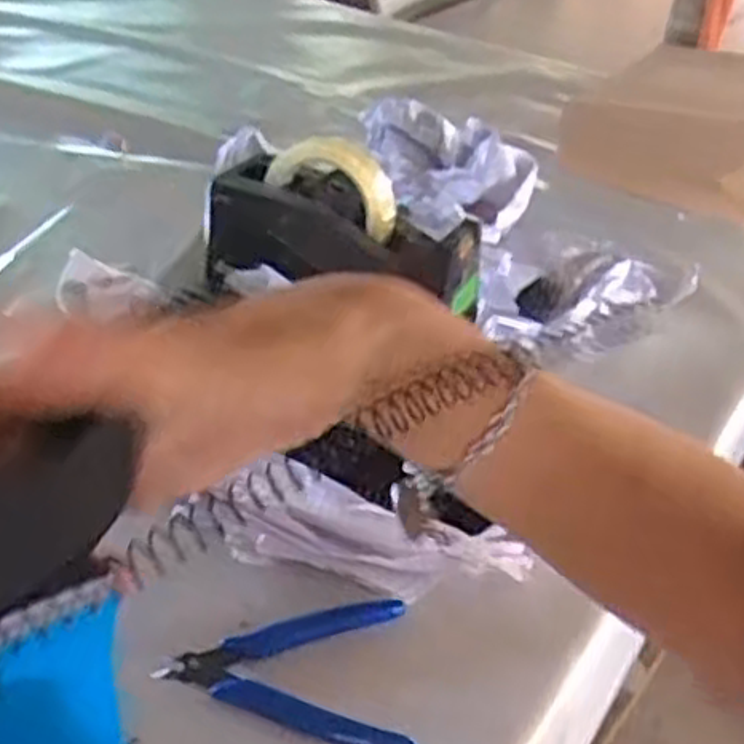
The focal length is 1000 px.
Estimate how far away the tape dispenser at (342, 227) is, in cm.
75.4
